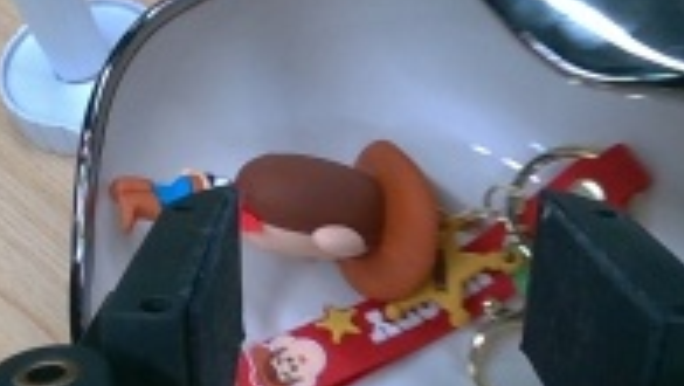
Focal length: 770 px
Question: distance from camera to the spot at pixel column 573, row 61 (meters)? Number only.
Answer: 0.104

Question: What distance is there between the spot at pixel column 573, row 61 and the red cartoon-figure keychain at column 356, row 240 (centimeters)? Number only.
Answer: 7.5

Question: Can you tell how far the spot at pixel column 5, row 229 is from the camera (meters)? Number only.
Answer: 0.240

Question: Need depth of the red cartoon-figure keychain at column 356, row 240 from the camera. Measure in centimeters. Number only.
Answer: 16.7

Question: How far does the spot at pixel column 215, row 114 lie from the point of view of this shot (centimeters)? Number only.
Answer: 17.2

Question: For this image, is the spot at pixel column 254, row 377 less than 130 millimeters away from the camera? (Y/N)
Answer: N

